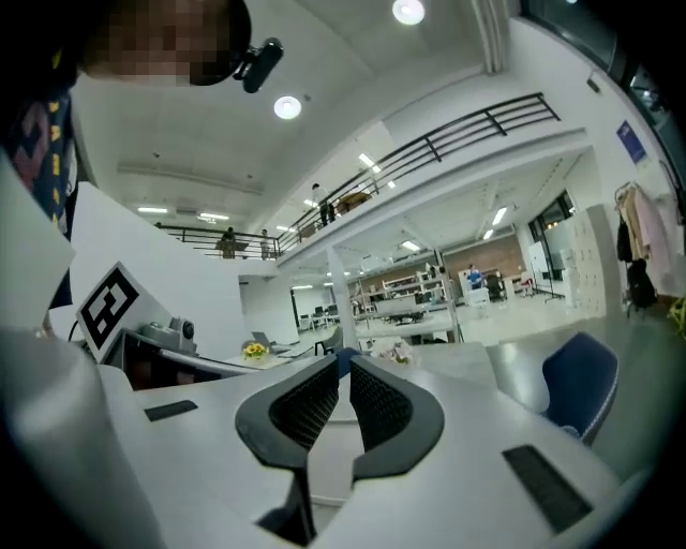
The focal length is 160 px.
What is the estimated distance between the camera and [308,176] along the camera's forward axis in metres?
4.315

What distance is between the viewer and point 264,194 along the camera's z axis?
18.139 feet

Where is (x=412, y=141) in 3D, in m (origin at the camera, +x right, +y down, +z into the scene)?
(1.285, -2.622, 2.391)

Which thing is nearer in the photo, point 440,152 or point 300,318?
point 440,152

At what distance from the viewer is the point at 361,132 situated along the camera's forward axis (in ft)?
10.310

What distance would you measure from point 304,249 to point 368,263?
197.9cm

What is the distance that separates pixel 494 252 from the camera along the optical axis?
4.827m

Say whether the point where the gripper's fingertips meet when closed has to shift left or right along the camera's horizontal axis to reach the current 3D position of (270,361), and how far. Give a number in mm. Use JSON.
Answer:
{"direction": "left", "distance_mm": 607}

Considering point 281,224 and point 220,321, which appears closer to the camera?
point 220,321

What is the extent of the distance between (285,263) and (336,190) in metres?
2.714

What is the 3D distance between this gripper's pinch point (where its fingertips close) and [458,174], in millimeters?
2967

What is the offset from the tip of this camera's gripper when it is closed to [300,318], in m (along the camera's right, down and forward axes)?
(-1.994, 1.775, 7.092)

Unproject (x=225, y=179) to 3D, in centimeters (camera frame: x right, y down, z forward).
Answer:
(-416.0, -349.9, 441.1)

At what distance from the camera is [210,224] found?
5888 mm

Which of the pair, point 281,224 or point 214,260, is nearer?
point 214,260

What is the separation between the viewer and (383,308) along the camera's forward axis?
9.488 ft

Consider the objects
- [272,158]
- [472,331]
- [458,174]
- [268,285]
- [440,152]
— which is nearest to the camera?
[458,174]

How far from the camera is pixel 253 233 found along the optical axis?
6.717 metres

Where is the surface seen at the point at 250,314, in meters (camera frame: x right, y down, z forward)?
(-3.130, 1.182, 4.907)

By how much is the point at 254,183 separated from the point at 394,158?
5009 mm

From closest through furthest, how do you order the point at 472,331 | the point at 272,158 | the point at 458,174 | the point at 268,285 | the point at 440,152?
the point at 458,174 → the point at 440,152 → the point at 472,331 → the point at 272,158 → the point at 268,285

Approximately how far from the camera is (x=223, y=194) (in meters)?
4.883

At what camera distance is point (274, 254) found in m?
5.420

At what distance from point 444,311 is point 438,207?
14.851ft

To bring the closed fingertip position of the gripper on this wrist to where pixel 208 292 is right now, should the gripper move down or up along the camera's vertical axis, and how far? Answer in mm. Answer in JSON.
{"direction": "down", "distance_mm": 158}

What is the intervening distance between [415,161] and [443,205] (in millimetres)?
1128

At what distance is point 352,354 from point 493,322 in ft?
14.964
